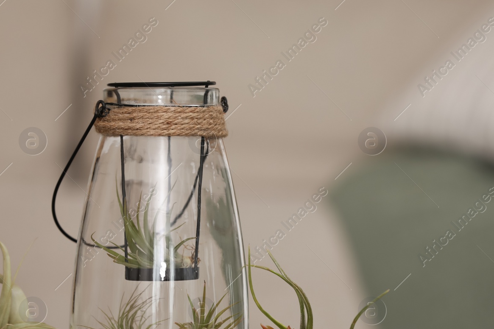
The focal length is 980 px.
<question>Sanity check: how long is the twine wrapping really, in cm?</question>
<answer>10 cm.</answer>
<question>What's the camera depth reading for the black metal handle, in cm?</question>
<answer>75 cm.</answer>
